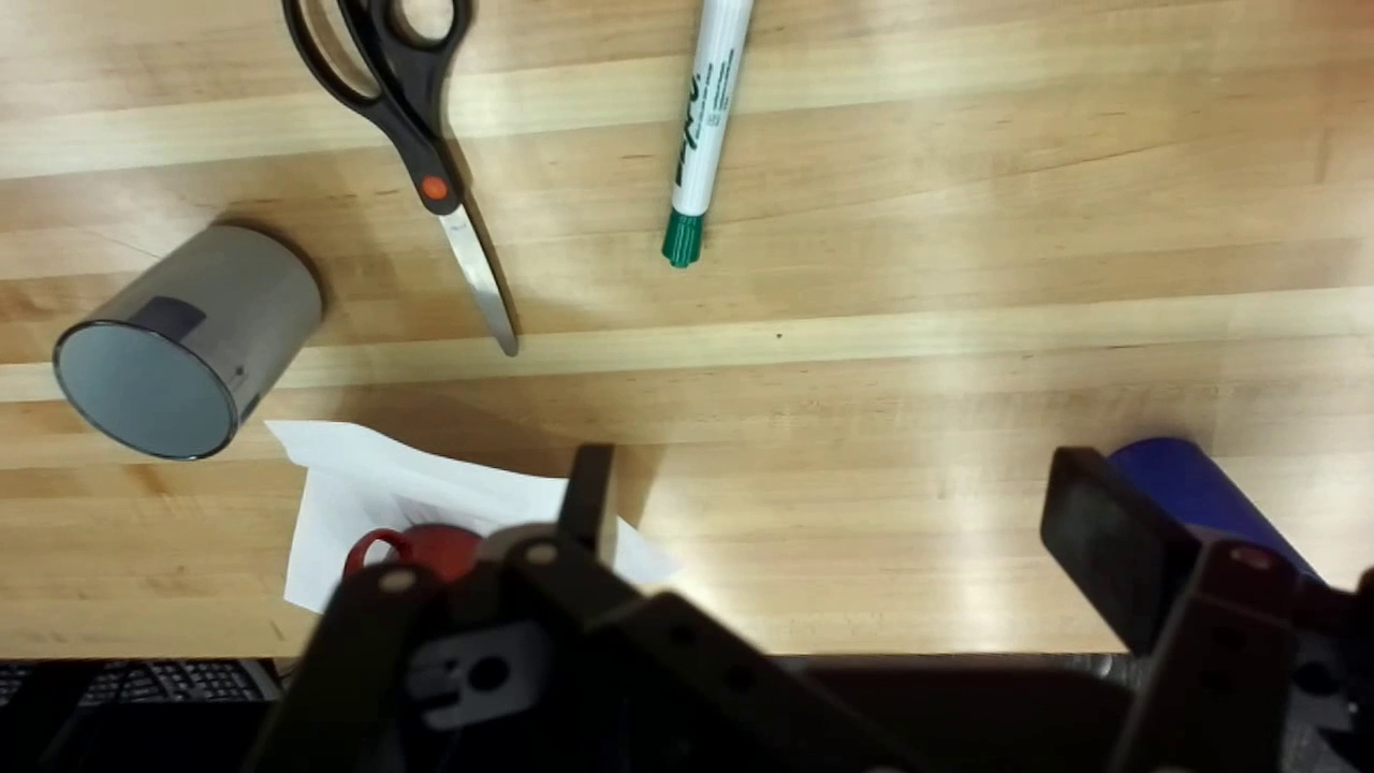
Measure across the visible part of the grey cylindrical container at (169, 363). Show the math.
True span ~ 7.2 cm
Edges: (143, 274), (248, 414)
Span in pixels = sqrt((248 - 143)**2 + (414 - 274)**2) = 175 px
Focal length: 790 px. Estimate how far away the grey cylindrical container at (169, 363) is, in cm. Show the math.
Distance from the camera = focal length * true span / span in pixels = 790 * 7.2 / 175 = 32.5 cm
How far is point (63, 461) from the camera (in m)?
0.50
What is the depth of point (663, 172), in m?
0.35
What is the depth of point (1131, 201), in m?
0.35
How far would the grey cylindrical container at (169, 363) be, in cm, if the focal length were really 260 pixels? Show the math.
Distance from the camera = focal length * true span / span in pixels = 260 * 7.2 / 175 = 10.7 cm
